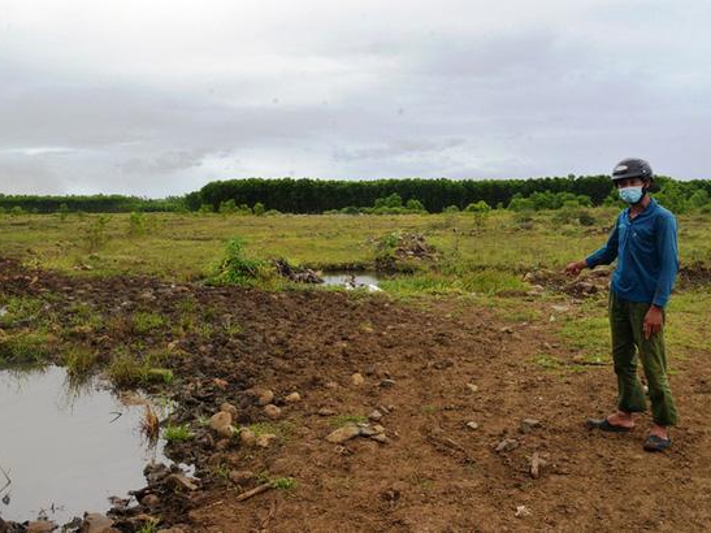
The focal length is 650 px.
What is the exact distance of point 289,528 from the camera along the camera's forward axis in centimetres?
377

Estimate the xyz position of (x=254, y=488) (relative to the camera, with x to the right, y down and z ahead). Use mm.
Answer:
(-673, 1469, 4280)

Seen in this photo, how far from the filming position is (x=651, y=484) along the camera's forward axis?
4.23 meters

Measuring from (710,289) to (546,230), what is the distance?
39.1ft

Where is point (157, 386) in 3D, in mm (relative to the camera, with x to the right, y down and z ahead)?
(-2011, 1224, 6545)

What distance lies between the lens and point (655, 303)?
4558mm

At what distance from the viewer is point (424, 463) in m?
4.57

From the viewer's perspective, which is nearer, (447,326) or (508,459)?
(508,459)

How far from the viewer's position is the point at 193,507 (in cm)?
407

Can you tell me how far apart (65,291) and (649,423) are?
9915 millimetres

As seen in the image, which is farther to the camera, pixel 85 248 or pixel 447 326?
pixel 85 248

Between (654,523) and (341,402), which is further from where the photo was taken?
(341,402)

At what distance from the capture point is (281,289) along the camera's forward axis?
1197cm

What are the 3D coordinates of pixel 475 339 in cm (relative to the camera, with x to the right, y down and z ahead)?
(150, 92, 818)

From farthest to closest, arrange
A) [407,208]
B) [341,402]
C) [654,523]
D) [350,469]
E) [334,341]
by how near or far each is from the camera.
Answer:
[407,208] > [334,341] > [341,402] > [350,469] > [654,523]

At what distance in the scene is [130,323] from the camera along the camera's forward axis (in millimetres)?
8624

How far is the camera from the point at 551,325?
29.8ft

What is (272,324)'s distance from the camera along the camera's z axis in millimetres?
8925

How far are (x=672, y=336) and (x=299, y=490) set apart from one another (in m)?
5.90

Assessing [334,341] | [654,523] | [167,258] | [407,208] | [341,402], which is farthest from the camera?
[407,208]

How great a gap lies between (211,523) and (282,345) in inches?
159

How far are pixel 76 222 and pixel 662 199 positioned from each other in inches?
1215

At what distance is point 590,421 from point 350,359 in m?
2.83
